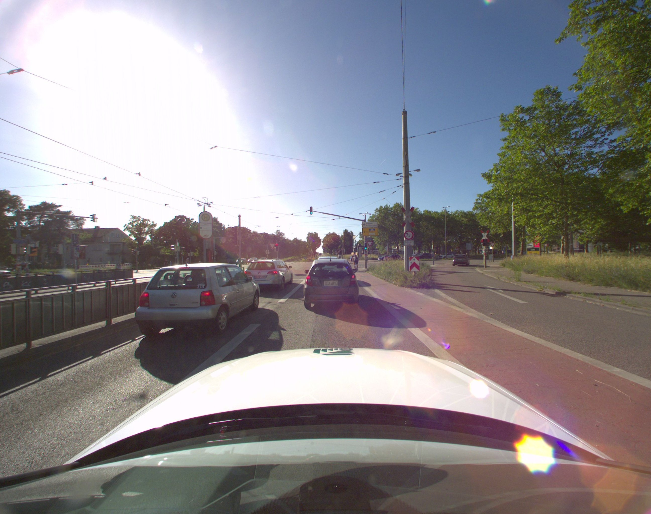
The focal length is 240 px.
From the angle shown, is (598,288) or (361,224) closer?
(598,288)

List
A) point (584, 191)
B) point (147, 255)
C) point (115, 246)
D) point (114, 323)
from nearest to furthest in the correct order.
point (114, 323) → point (584, 191) → point (147, 255) → point (115, 246)

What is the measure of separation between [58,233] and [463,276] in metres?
88.4

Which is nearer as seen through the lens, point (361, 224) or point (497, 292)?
point (497, 292)

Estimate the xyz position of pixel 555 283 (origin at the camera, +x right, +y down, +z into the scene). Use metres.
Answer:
(10.65, 1.33, 11.51)

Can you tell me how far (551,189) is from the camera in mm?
21393

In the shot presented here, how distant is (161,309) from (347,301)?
14.5ft

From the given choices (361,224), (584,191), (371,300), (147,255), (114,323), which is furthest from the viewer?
(147,255)

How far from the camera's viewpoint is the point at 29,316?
13.3ft

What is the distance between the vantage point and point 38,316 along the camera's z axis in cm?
420

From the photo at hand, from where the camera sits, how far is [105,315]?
544 centimetres

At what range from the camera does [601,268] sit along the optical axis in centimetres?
1071

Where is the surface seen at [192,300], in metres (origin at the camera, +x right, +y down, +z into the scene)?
(-2.66, 0.85, 4.70)

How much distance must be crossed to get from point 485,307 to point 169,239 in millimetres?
71174

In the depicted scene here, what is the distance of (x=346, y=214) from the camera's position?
2378 centimetres

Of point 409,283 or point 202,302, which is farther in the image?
point 409,283

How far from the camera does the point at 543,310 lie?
22.2 ft

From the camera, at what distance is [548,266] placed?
15385mm

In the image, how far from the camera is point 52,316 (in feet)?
14.5

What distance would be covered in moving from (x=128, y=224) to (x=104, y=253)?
38.2ft

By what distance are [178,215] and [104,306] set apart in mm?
71155

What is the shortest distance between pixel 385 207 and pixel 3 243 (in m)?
96.3

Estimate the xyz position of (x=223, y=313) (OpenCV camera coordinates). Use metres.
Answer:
(-2.23, 1.19, 5.10)
